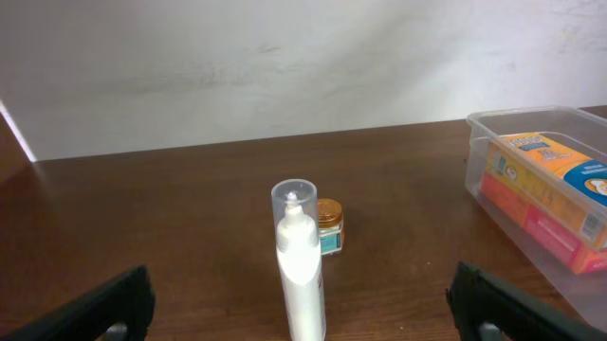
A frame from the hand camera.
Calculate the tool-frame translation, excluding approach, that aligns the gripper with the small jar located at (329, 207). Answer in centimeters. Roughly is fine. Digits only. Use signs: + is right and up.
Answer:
(3, -10)
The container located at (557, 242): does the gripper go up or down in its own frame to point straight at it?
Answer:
down
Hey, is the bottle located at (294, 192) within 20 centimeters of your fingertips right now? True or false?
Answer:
True.
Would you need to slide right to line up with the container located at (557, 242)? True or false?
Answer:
True.
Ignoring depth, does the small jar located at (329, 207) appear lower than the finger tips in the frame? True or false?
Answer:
False.
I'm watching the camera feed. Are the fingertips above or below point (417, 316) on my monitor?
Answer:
Above.
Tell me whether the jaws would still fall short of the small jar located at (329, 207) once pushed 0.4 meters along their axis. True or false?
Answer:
False.
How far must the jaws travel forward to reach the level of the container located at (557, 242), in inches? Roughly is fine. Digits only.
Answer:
6
